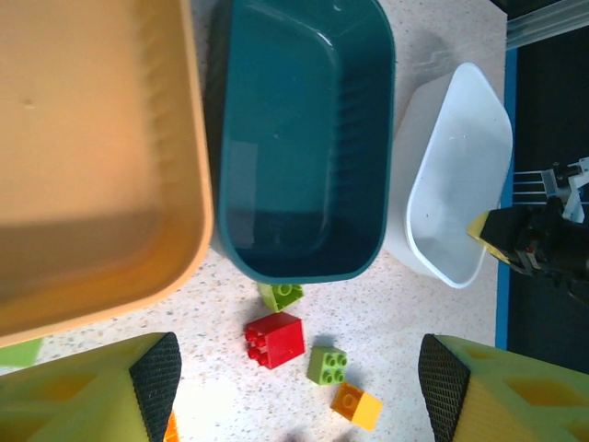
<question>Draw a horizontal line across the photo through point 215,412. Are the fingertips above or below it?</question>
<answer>above</answer>
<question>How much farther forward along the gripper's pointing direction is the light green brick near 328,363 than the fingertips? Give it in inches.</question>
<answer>7.0 inches</answer>
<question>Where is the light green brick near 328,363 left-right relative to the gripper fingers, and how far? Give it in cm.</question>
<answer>2.8 centimeters to the right</answer>
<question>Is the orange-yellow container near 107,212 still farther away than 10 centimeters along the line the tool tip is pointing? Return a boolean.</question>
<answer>true</answer>
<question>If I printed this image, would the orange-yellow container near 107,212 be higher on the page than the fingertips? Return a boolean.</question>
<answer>true</answer>
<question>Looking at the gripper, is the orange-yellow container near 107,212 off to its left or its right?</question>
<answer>left</answer>
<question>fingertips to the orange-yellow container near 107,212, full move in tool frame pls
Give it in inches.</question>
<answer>5.2 inches to the left, 1.3 inches down and 5.8 inches forward</answer>
